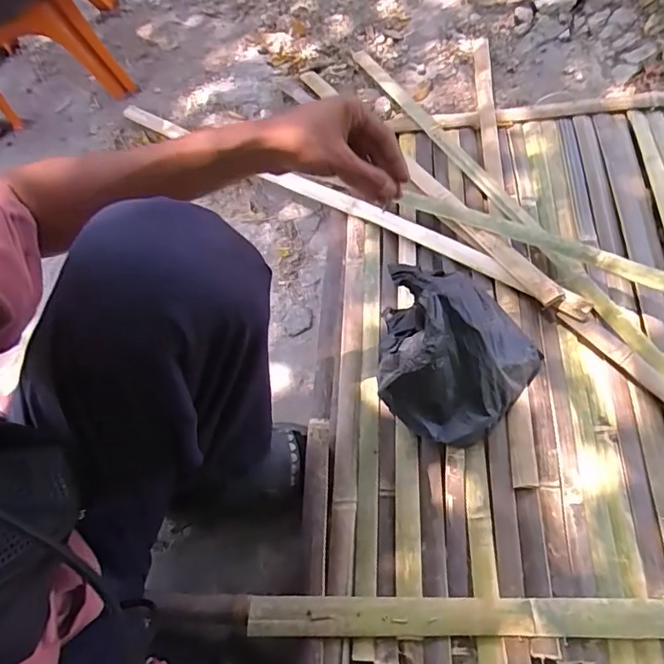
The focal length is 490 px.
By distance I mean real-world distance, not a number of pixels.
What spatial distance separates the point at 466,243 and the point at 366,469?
0.375m

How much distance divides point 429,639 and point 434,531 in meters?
0.112

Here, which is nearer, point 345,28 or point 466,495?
point 466,495

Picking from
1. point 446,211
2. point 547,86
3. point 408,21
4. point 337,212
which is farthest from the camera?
point 408,21

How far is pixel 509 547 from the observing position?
55.7cm

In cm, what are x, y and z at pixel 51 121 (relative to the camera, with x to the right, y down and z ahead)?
(-69.0, -51.9, 129.0)

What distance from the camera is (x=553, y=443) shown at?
59.9 cm

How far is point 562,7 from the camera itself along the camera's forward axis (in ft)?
3.318

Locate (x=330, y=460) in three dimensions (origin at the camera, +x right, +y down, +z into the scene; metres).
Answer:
(-0.001, 0.174, 0.661)

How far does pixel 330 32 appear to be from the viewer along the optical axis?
118.4 centimetres

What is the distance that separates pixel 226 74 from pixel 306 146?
87.6cm

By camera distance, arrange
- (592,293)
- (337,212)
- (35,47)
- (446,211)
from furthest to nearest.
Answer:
(35,47)
(337,212)
(446,211)
(592,293)

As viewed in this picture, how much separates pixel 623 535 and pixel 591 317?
0.902 ft

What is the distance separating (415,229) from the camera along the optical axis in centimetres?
80.1

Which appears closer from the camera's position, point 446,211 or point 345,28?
point 446,211

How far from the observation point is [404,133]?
957mm

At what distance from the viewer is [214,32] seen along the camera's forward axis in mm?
1310

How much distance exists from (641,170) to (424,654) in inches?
31.07

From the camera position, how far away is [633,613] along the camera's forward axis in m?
0.489

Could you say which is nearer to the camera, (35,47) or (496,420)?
(496,420)

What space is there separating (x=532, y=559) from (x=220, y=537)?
42.6 cm

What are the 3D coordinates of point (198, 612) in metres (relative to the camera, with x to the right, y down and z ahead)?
(-0.163, 0.346, 0.608)

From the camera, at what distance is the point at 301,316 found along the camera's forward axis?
2.760 feet
